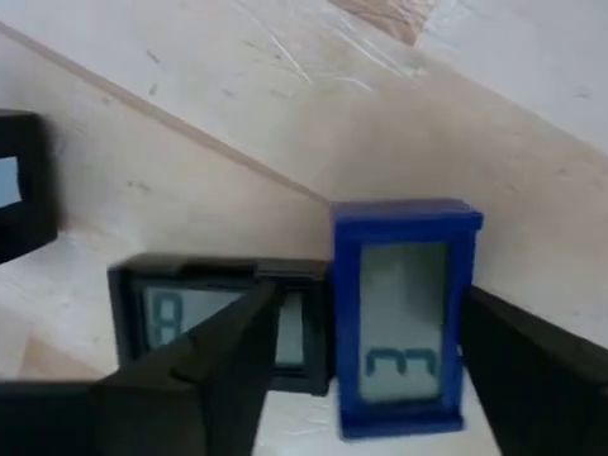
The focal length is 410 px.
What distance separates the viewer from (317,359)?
0.349ft

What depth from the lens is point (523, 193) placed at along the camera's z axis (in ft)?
0.316

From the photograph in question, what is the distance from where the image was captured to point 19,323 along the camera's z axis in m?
0.128

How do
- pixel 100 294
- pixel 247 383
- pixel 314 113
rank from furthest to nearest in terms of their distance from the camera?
pixel 100 294
pixel 314 113
pixel 247 383

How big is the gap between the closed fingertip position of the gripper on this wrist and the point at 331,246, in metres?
0.017

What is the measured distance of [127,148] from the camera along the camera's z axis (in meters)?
0.111

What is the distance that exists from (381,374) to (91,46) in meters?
0.108

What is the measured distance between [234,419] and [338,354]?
0.032 metres

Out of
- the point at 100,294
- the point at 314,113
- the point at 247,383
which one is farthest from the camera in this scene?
the point at 100,294

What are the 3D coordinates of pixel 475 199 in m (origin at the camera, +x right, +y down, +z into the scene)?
(0.043, -0.007, 0.099)

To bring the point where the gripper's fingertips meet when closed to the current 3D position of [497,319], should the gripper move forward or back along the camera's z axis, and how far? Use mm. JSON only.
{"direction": "back", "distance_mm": 27}

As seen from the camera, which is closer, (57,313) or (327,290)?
(327,290)

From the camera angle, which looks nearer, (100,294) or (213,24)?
(213,24)

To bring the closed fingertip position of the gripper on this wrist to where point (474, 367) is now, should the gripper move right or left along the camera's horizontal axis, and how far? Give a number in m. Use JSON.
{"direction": "right", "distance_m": 0.021}

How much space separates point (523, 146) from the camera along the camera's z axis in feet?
0.305

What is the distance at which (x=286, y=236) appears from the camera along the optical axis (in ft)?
0.363

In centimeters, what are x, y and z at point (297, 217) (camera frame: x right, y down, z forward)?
(-0.2, -0.3, 10.8)

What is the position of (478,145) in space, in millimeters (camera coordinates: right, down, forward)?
(41, -20, 95)

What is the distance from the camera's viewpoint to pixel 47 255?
12.0 cm

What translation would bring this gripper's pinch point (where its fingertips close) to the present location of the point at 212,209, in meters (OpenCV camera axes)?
(-0.042, -0.024, 0.004)

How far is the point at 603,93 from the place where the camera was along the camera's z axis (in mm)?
87

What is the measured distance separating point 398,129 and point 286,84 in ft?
0.094

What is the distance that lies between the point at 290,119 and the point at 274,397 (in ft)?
0.275

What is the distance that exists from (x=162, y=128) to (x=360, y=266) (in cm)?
6.2

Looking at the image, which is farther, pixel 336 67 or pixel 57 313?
pixel 57 313

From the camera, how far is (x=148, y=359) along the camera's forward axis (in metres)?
0.067

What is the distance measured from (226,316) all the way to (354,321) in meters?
0.029
